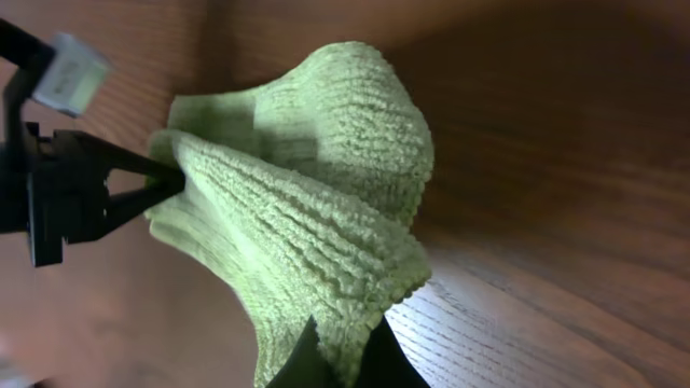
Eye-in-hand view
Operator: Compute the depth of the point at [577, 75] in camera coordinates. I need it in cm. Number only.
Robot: 14.2
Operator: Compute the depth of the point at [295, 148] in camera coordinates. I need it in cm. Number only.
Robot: 20.5
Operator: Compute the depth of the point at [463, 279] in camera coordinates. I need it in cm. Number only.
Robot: 17.2
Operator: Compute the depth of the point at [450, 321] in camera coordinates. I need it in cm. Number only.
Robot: 17.6
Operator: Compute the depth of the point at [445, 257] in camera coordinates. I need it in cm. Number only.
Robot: 17.6
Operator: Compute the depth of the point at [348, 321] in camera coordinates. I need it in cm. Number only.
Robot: 7.7
